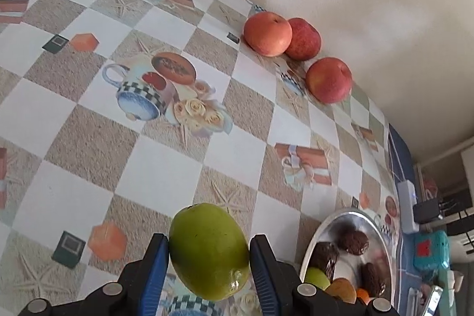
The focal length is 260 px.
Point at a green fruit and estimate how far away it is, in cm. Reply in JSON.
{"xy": [207, 243], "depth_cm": 10.5}
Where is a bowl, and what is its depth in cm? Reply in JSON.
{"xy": [345, 220], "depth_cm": 28.7}
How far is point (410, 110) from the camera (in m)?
0.489
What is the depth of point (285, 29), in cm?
31.1
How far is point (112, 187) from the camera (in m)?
0.195
